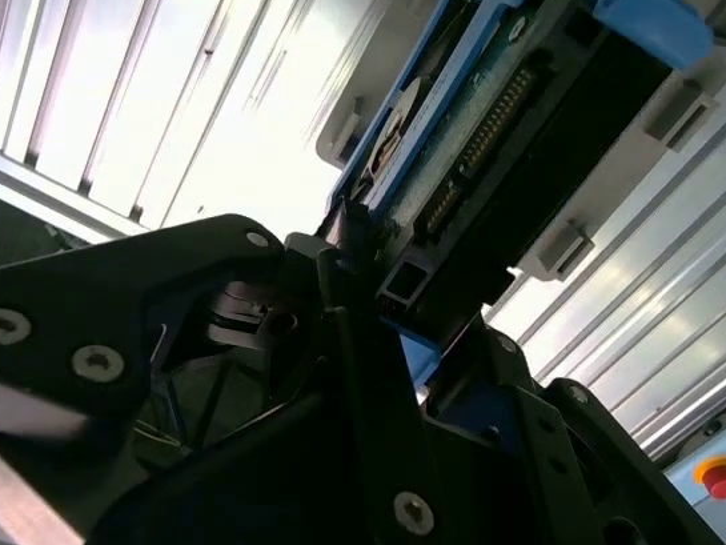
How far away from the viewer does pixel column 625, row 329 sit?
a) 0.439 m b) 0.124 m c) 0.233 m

a

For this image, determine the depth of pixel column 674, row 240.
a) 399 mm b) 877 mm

a

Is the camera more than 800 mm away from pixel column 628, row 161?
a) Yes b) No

b

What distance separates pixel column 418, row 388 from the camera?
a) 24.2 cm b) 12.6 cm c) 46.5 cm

b

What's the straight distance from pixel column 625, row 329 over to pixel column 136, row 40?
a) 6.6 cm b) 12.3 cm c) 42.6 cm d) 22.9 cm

c

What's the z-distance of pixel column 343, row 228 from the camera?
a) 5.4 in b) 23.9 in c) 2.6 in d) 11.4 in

a

